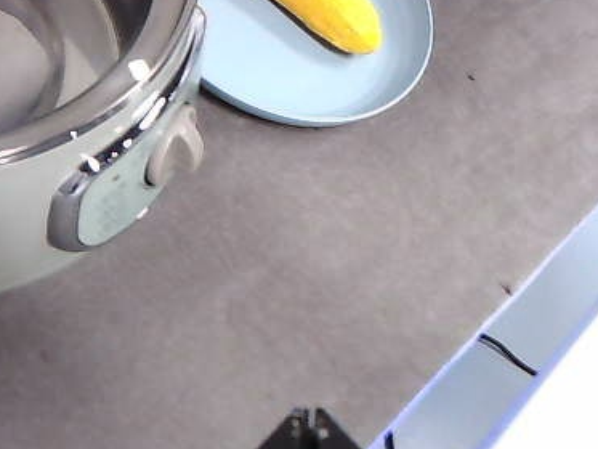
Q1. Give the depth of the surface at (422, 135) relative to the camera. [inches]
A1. about 19.2 in

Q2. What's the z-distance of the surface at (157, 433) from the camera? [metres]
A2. about 0.353 m

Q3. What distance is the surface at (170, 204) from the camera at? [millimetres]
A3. about 410 mm

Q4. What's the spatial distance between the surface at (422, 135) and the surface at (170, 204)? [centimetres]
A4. about 17.9 cm

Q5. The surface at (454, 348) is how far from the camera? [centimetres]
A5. about 42.1 cm

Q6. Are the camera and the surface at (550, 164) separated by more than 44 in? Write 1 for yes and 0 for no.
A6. 0

